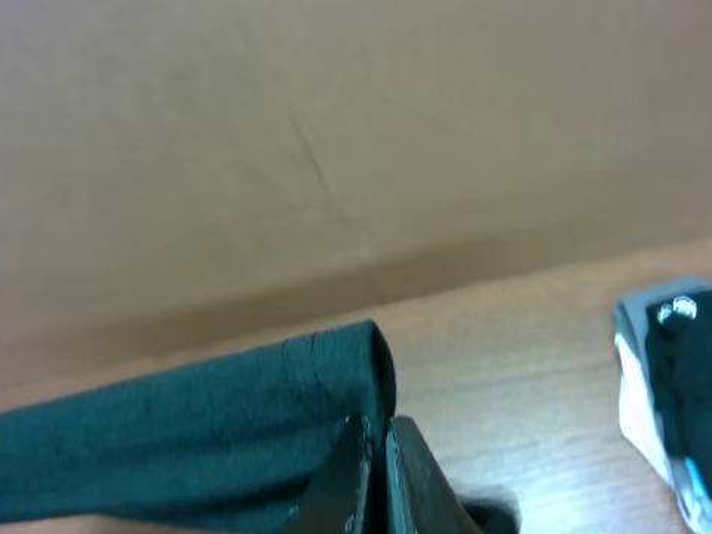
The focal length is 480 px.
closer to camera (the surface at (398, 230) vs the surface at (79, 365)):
The surface at (398, 230)
